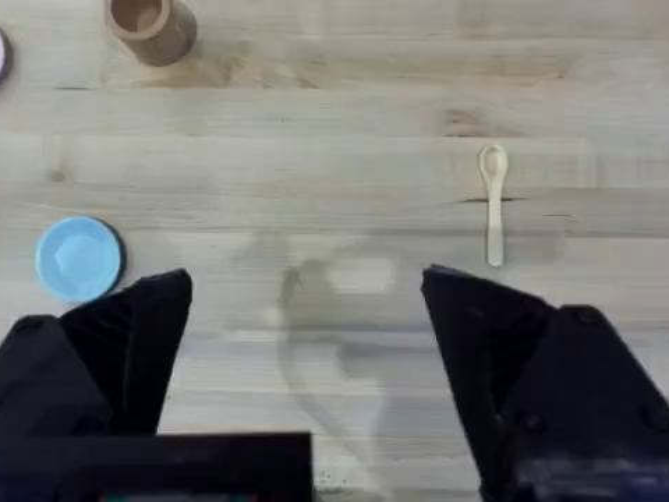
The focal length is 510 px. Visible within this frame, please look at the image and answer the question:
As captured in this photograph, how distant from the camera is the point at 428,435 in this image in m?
0.469

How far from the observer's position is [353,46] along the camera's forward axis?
1.565ft

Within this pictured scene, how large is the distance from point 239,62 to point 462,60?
0.208 m

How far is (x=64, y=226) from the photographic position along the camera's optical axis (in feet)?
1.494

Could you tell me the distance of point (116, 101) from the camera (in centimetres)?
47.0

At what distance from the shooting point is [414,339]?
0.471 meters

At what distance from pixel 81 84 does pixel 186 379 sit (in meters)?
0.297

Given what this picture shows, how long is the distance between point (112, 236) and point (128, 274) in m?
0.038

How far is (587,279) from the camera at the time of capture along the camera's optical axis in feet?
1.563

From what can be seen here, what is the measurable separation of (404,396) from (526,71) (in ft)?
1.046

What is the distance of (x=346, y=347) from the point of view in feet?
1.539

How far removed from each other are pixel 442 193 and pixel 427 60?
0.125m

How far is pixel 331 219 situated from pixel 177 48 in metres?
0.210

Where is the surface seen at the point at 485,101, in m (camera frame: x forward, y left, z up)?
(0.479, -0.139, 0.139)

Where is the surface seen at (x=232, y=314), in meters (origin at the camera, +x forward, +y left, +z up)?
(0.467, 0.095, -0.059)

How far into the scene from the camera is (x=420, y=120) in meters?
0.476

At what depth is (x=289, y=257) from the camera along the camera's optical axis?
1.541ft

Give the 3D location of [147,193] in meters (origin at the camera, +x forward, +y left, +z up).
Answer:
(0.468, 0.176, 0.054)
